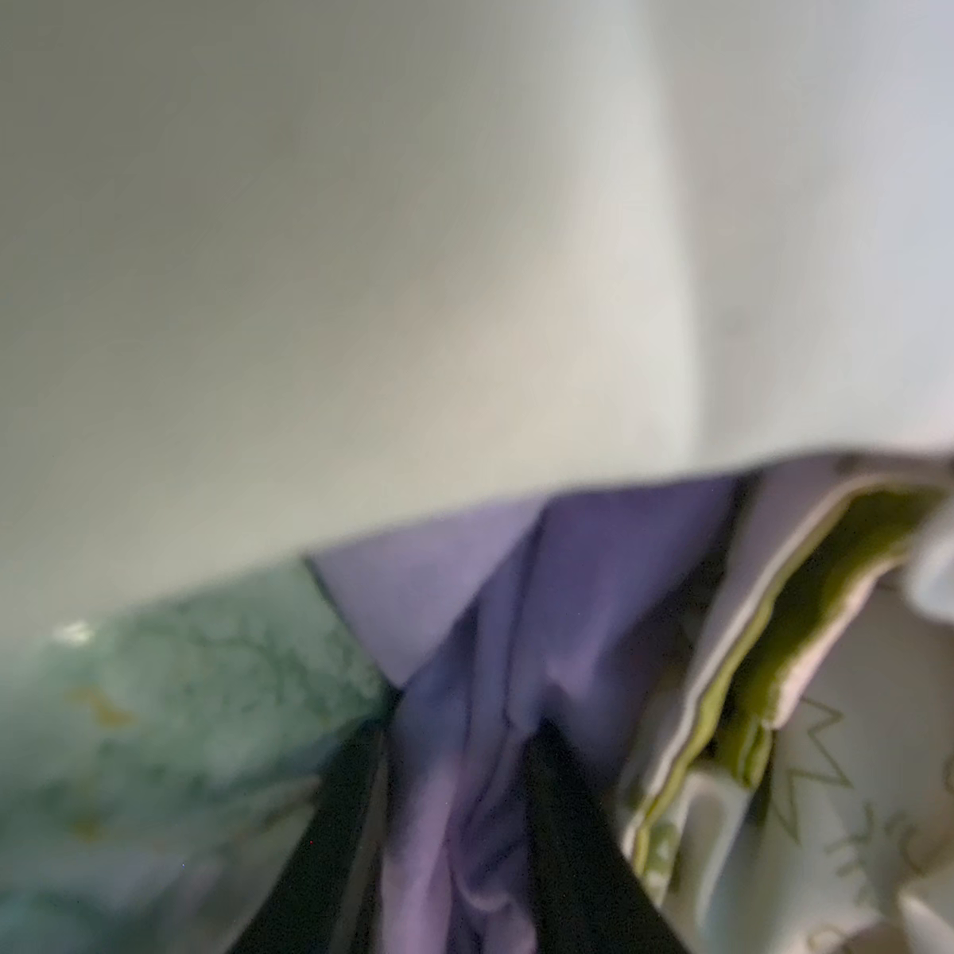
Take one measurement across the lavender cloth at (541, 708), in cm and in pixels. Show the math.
Real span ≈ 3.2 cm
Edge pixels: (433, 658), (626, 748)
Apparent span = sqrt((626 - 433)^2 + (748 - 658)^2) = 213 px
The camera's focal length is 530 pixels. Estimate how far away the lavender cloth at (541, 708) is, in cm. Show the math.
Depth = focal length * real span / apparent span = 530 * 3.2 / 213 = 8.0 cm
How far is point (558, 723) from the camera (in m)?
0.081
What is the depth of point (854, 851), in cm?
7.8
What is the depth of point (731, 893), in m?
0.087
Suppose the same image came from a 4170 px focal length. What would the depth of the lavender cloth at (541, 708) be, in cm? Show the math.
Depth = focal length * real span / apparent span = 4170 * 3.2 / 213 = 62.6 cm
